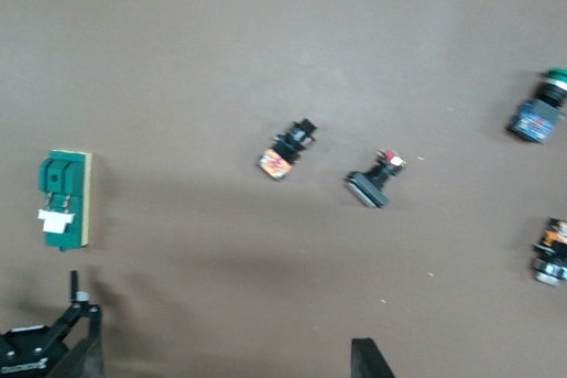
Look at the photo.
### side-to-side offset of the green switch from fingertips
left 0.207 m

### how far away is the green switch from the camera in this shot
~0.500 m

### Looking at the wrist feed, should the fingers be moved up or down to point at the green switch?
up

